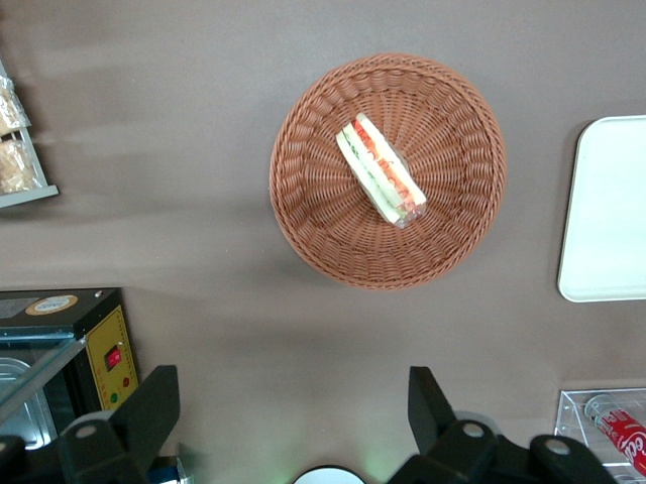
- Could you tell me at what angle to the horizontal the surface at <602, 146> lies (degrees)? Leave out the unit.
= 1
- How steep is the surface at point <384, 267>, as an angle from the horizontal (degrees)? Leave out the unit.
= 53
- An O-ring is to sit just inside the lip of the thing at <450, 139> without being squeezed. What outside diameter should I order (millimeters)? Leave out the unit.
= 274
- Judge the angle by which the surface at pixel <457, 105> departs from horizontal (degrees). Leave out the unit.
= 64
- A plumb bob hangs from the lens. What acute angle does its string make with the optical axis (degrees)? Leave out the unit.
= 17
